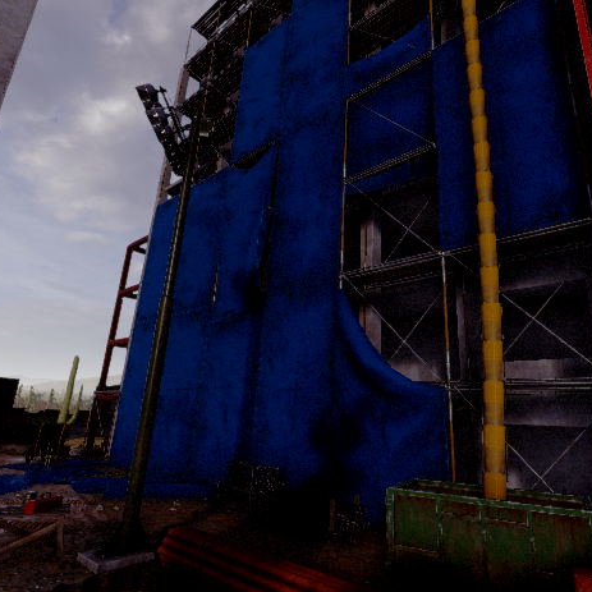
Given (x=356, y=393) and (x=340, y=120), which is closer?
(x=356, y=393)

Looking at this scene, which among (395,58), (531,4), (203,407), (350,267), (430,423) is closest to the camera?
(430,423)

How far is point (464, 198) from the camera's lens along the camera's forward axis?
1209 cm

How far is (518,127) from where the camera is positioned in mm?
11397

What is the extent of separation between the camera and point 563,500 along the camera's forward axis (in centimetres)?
810

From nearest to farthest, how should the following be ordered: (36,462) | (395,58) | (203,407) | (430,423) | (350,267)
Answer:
(430,423)
(395,58)
(203,407)
(350,267)
(36,462)

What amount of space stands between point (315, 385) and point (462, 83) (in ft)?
37.7

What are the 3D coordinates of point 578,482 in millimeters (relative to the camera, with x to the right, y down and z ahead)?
(9486, 6259, 13097)

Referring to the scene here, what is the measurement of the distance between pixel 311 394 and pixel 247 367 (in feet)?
12.6

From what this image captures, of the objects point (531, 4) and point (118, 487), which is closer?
point (531, 4)

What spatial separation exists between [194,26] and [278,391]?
1221 inches

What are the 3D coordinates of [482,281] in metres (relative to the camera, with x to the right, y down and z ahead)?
(4.90, -0.37, 10.32)

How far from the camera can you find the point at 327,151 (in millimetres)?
17162

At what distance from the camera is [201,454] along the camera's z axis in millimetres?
18121

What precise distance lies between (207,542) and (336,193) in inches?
488

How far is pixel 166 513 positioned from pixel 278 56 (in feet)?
71.5

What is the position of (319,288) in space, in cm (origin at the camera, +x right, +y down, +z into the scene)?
(93, -30, 1557)

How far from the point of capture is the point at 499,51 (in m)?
12.5

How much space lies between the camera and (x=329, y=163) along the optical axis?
55.5 ft

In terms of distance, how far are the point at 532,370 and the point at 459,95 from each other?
9147 mm

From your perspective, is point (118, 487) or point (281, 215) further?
point (281, 215)

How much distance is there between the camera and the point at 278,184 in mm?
19082

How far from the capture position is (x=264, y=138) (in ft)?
68.8
